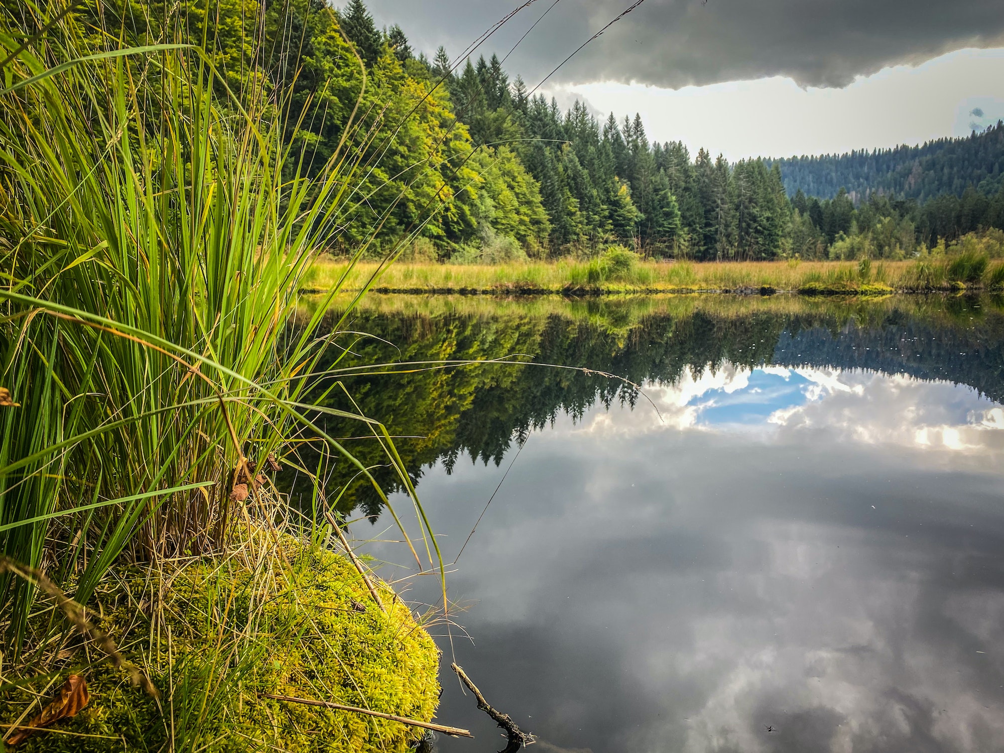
The estimate for the length of the dead leaf at [57, 708] is 8.4 centimeters.
